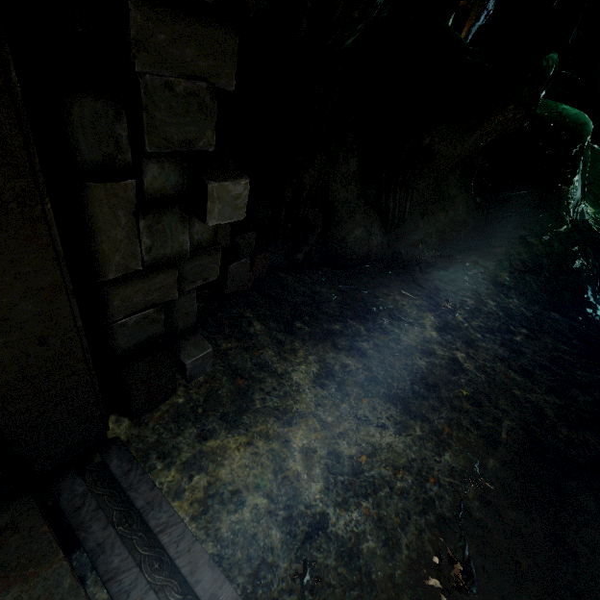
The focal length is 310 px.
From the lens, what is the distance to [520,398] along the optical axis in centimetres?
392

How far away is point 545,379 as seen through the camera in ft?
14.4

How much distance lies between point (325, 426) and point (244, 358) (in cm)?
113

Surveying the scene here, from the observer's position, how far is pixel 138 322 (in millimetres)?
2360

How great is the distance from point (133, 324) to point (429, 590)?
2.86m

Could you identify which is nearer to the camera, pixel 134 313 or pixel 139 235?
pixel 139 235

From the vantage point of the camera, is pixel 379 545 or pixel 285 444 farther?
pixel 285 444

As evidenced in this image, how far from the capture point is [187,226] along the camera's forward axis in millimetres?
2253

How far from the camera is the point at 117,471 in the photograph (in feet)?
7.50

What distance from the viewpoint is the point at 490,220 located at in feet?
30.2

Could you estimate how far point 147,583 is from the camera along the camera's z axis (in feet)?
6.10

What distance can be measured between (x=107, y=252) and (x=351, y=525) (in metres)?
2.64

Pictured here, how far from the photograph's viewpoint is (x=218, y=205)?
6.88ft

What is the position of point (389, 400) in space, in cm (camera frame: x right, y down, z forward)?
(101, 113, 346)

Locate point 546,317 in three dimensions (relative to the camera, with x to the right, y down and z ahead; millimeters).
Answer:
(5003, 365, 6248)

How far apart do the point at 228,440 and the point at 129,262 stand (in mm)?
1725

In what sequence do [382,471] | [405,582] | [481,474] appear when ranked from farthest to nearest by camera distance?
[481,474], [382,471], [405,582]

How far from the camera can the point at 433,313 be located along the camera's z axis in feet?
17.6

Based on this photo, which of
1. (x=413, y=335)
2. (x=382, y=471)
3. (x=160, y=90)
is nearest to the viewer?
(x=160, y=90)

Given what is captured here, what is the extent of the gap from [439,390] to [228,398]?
2.52 m

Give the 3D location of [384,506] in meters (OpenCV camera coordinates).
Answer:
(0.69, 1.71, 2.54)

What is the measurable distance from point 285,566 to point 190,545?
0.66 meters
